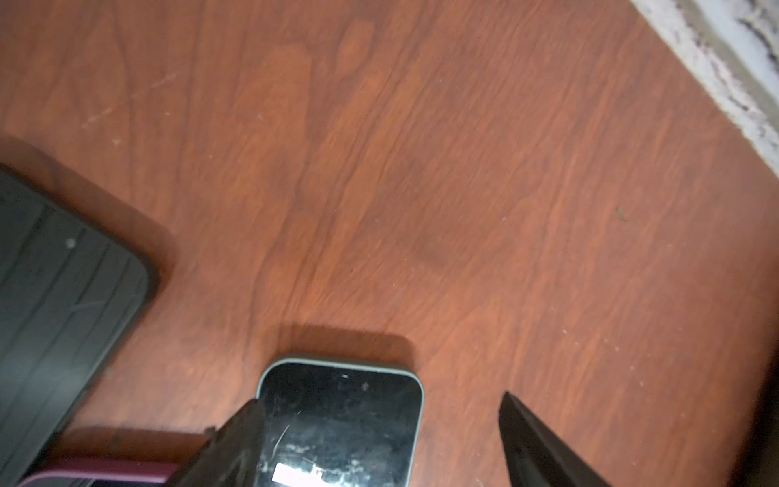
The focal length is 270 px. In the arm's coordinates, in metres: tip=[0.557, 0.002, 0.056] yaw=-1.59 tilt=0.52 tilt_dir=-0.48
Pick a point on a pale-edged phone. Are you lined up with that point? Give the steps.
Pale-edged phone: pixel (341, 421)
Spot straight below the gripper: (368, 367)
Offset right in the image ≈ -0.013 m
Offset up in the image ≈ -0.021 m
Image right, in the arm's axes = (cos(yaw), sin(yaw)) = (cos(-1.59), sin(-1.59)) = (-0.019, -1.000)
Image up, in the arm's axes = (-sin(yaw), cos(yaw)) = (1.000, -0.019)
Move = offset right × image right + offset up × image up = -0.013 × (-0.019, -1.000) + (-0.021) × (1.000, -0.019) = (-0.021, 0.013) m
Goal = tip + move = (0.557, 0.002) + (-0.021, 0.013) = (0.536, 0.015) m
Distance to move = √((-0.021)² + 0.013²) = 0.025 m
Lined up (within 0.02 m)? 0.025 ≥ 0.02, so no
